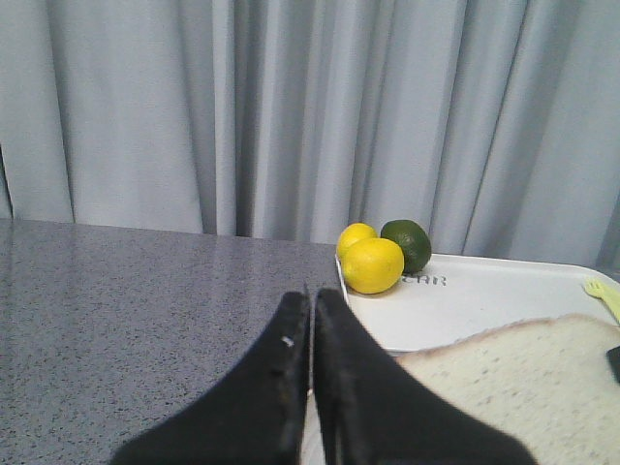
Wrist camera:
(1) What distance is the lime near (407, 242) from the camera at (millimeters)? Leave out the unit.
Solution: 609
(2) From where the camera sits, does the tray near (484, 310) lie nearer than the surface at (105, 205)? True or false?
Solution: true
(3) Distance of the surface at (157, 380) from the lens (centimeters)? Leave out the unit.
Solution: 37.8
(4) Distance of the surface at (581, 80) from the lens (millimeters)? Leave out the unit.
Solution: 699
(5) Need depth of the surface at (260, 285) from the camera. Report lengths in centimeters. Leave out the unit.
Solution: 56.9
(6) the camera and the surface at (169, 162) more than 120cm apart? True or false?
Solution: false
